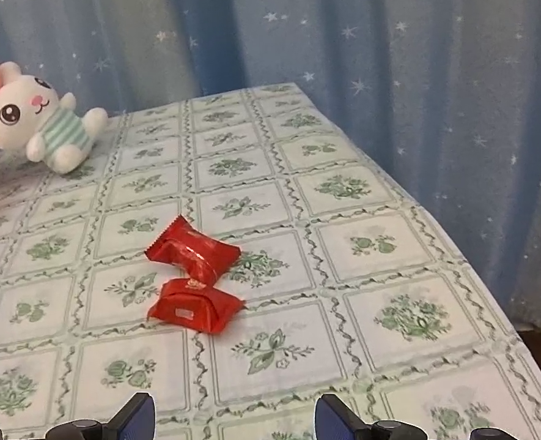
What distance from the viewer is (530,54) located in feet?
2.17

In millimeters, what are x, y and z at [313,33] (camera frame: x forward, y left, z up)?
(746, -77, 325)

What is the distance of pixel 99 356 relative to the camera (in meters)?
0.31

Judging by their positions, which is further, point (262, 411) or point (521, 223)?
point (521, 223)

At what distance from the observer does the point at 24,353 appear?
31.6 cm

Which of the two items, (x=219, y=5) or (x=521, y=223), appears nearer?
(x=219, y=5)

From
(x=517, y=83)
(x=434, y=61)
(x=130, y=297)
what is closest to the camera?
(x=130, y=297)

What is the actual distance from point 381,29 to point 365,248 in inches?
21.29

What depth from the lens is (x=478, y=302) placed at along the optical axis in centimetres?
31.2

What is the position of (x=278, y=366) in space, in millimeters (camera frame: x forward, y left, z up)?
(289, -6, -95)

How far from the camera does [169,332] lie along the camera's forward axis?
323mm

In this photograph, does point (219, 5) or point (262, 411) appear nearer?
point (262, 411)

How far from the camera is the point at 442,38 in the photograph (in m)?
0.73

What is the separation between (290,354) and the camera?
296mm

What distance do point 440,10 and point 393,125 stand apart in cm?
24.6

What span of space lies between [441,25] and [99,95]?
0.64 m

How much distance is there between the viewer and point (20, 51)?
760 millimetres

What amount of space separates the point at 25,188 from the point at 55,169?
0.06 meters

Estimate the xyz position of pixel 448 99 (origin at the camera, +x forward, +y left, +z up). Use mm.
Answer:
(788, -329, 232)

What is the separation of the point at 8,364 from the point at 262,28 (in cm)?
66.2

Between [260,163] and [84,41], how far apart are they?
0.51 meters

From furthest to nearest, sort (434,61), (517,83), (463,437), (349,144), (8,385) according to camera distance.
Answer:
(434,61), (517,83), (349,144), (8,385), (463,437)

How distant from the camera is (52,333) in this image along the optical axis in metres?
0.33
